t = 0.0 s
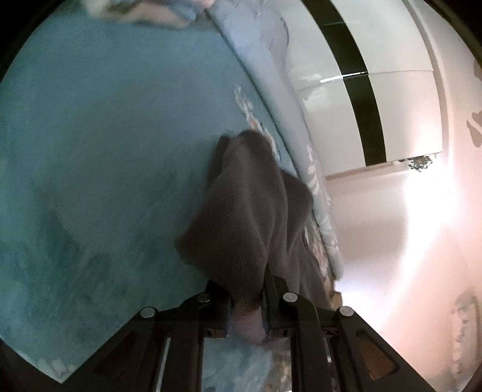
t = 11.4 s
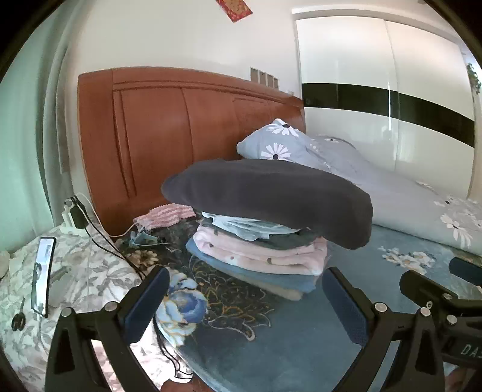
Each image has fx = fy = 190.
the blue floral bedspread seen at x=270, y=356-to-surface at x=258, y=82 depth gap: 91.1 cm
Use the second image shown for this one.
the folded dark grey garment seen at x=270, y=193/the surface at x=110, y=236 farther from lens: the surface at x=110, y=236
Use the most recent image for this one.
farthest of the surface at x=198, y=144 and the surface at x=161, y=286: the surface at x=198, y=144
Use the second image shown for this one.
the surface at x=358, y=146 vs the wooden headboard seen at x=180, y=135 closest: the wooden headboard seen at x=180, y=135
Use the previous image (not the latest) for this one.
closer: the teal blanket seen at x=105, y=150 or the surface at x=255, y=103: the teal blanket seen at x=105, y=150
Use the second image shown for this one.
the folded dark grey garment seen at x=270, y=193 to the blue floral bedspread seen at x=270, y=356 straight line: 27.3 cm
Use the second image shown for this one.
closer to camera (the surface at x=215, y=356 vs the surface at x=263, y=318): the surface at x=215, y=356
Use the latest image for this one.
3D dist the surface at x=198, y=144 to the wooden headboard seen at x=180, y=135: 9.2 cm
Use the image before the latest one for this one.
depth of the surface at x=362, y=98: 129.2 cm
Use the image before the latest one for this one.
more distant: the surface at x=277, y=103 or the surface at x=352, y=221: the surface at x=352, y=221
